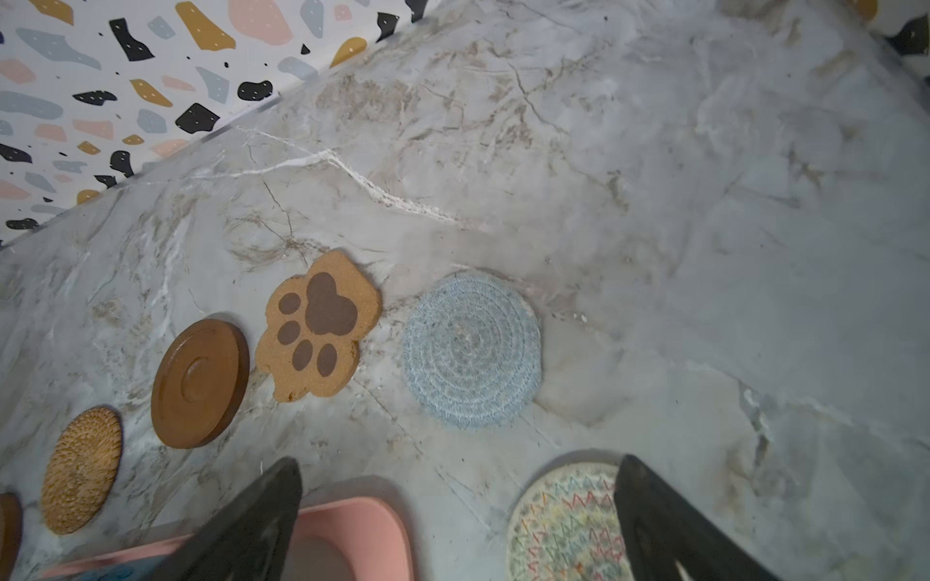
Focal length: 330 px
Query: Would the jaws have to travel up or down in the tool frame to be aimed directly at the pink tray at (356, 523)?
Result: down
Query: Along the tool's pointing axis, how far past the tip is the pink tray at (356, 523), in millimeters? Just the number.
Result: 69
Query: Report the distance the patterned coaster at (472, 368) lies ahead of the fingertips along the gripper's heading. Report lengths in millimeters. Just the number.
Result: 122
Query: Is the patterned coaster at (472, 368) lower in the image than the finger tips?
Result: no
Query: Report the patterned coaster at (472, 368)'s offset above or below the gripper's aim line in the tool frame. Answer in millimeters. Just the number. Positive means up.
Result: -63
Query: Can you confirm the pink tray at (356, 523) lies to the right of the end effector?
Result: no
